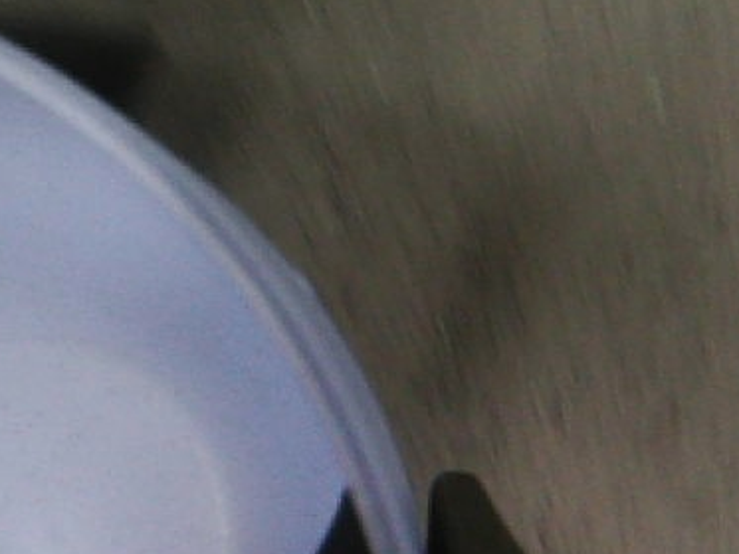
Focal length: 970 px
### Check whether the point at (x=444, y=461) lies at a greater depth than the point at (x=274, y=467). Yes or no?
yes

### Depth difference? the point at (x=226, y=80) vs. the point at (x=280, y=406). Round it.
about 7 inches

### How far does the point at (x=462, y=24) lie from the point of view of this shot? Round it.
about 12 inches

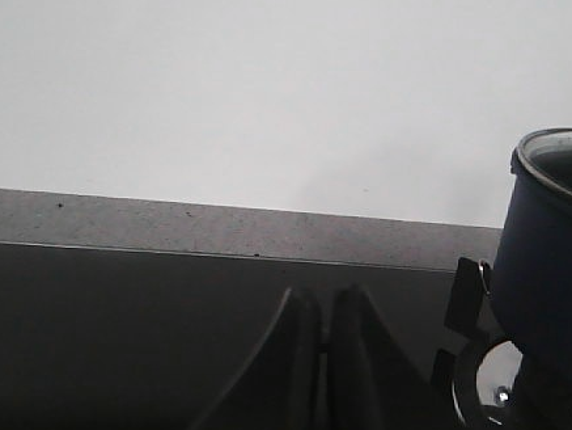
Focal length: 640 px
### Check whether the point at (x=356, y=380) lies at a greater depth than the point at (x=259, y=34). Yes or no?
no

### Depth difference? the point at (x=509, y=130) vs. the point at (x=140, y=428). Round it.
about 9 inches

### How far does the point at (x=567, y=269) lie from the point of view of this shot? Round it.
about 11 inches

